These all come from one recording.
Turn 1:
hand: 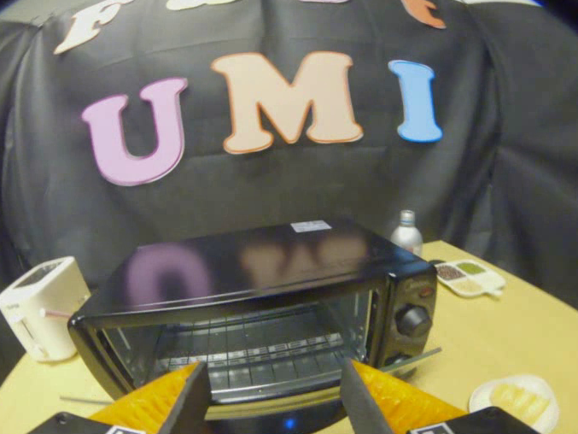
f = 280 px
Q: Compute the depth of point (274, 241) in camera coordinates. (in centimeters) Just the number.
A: 32.6
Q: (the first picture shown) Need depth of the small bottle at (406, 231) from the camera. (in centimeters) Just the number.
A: 47.5
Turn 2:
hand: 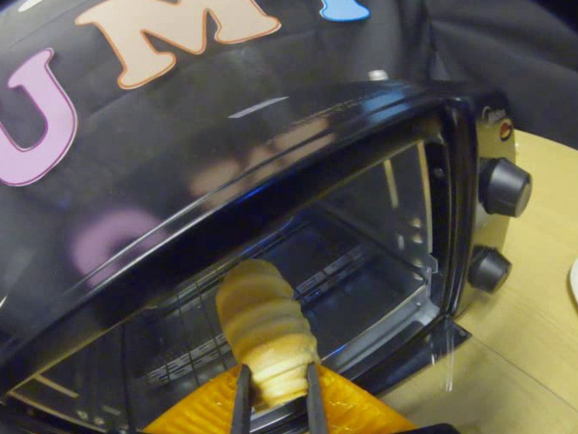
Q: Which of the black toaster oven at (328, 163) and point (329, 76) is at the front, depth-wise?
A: black toaster oven at (328, 163)
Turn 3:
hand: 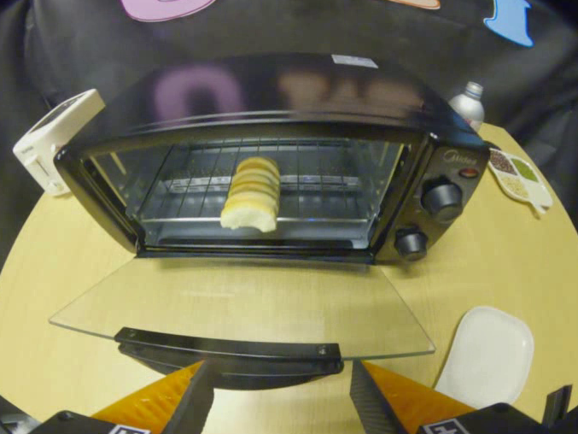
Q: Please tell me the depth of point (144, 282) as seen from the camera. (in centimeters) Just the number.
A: 30.4
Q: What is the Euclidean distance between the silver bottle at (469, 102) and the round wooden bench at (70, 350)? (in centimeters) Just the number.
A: 67.7
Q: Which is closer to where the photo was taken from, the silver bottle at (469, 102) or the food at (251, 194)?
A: food
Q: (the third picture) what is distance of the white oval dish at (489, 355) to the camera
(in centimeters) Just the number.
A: 21.8
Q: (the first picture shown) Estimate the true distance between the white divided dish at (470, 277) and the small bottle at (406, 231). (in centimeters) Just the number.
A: 24.1
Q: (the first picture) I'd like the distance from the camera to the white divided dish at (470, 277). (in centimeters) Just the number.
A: 52.8
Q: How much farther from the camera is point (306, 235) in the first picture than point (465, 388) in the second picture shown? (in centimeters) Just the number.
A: 20.2
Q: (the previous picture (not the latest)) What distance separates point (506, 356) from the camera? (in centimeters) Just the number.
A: 14.4
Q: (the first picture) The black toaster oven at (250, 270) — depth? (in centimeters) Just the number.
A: 24.5
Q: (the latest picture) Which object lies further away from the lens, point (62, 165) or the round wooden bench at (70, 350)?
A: round wooden bench at (70, 350)
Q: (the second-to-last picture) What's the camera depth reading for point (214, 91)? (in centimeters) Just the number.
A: 48.9
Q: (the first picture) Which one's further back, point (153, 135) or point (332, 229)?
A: point (153, 135)
